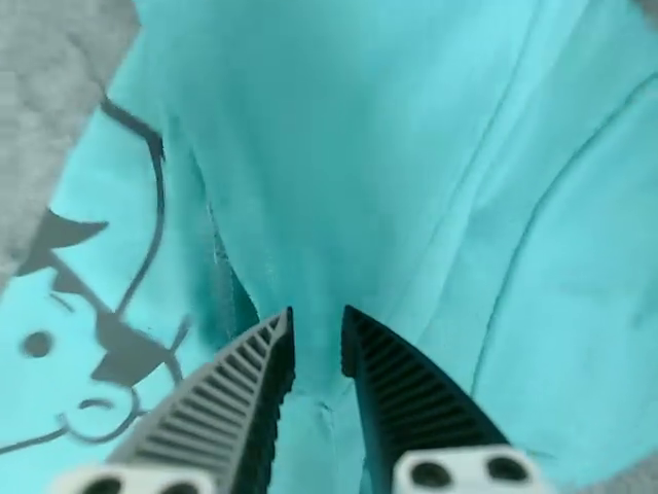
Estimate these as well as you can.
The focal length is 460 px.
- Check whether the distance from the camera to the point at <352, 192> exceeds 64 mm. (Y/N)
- Y.
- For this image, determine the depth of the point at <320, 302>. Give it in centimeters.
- Roughly 14.3 cm.
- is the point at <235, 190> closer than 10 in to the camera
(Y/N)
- Y.
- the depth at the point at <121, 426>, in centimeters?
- 16.4 cm or so.
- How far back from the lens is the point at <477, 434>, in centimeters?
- It's about 8.3 cm away.
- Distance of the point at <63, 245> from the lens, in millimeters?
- Depth: 152 mm.
